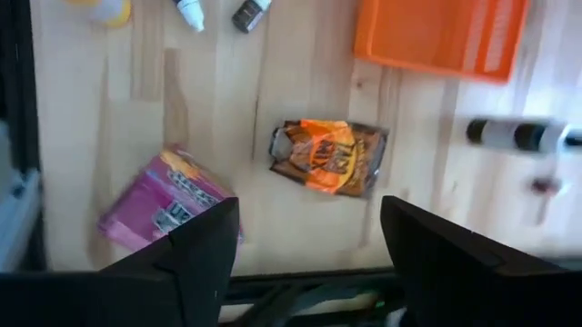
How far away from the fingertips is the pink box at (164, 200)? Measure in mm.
~90 mm

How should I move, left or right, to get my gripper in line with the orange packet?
right

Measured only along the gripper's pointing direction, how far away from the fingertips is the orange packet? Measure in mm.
~186 mm

